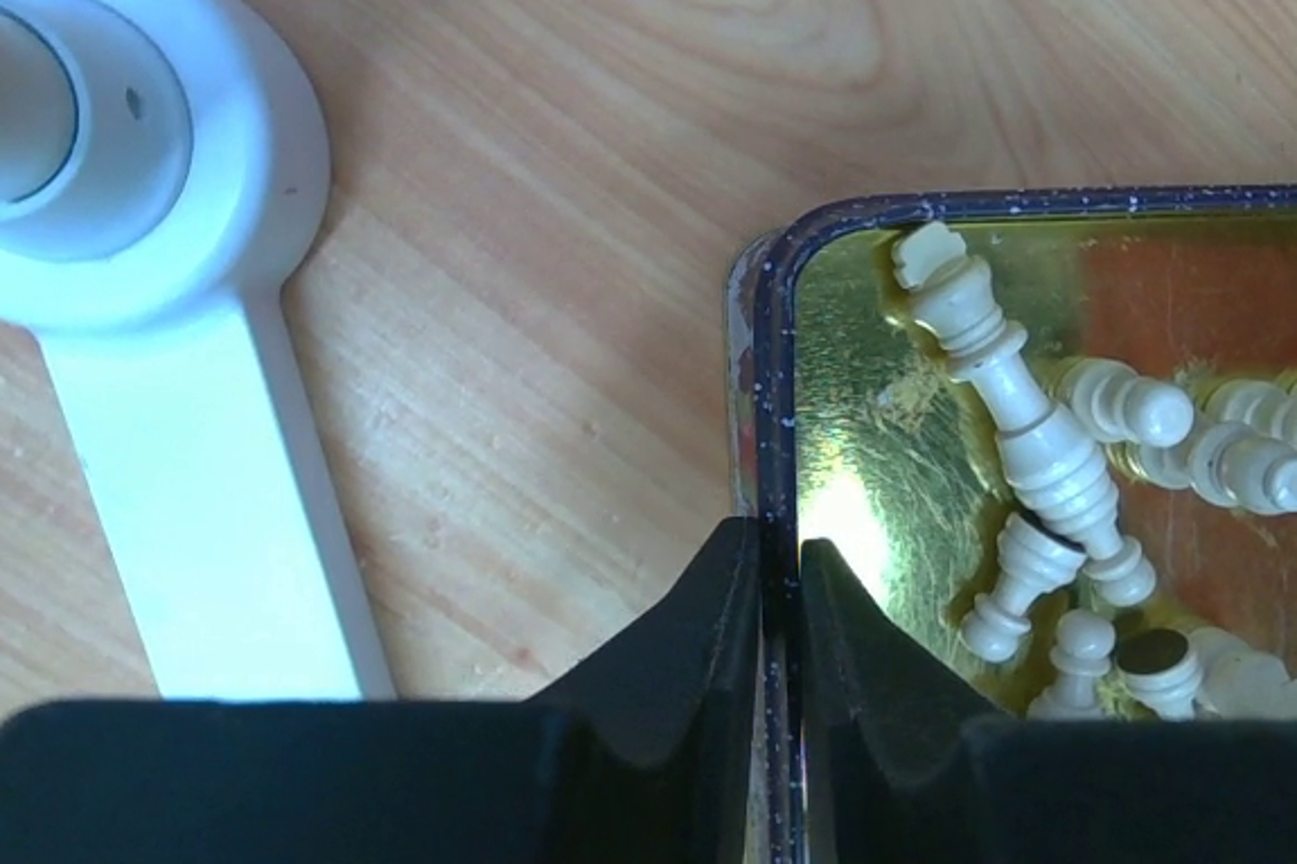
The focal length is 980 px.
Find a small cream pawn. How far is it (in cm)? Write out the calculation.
Location: (1040, 558)
Edges: (985, 660), (1048, 535)
Apparent span = √((1048 - 985)² + (660 - 535)²) = 140 px
True span ≈ 2.7 cm
Depth = focal length × true span / apparent span = 980 × 2.7 / 140 = 18.9 cm
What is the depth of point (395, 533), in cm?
17.5
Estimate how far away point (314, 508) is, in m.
0.157
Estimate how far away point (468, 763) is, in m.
0.033
